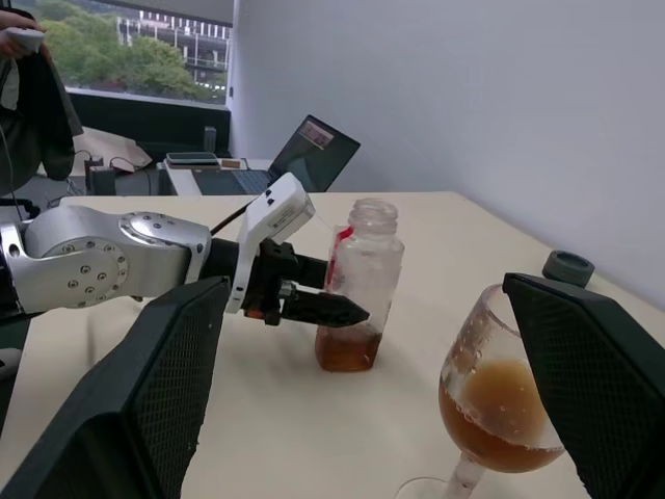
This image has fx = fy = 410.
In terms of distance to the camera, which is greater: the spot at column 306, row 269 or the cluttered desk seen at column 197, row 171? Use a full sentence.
Of the spot at column 306, row 269 and the cluttered desk seen at column 197, row 171, the more remote from the camera is the cluttered desk seen at column 197, row 171.
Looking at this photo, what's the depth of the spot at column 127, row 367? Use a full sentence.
Looking through the camera, the spot at column 127, row 367 is about 0.062 m away.
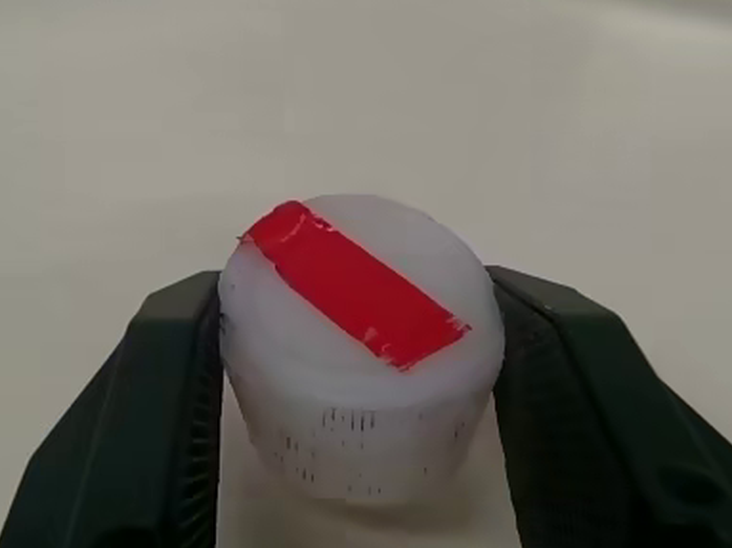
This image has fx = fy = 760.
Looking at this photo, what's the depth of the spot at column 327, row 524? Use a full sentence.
Looking through the camera, the spot at column 327, row 524 is about 0.088 m away.
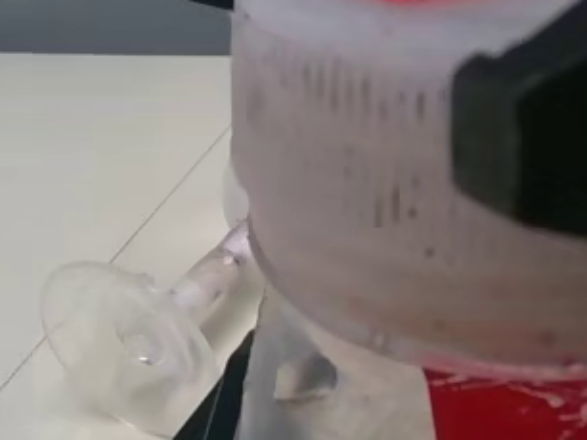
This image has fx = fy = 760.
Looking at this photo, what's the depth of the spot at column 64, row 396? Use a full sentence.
Looking through the camera, the spot at column 64, row 396 is about 0.280 m away.
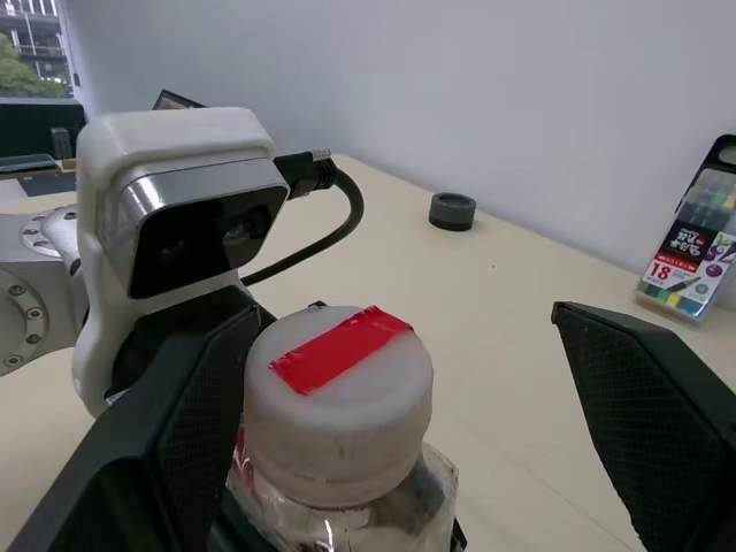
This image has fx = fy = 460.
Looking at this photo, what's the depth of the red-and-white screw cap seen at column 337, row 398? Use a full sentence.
Looking through the camera, the red-and-white screw cap seen at column 337, row 398 is about 0.084 m away.
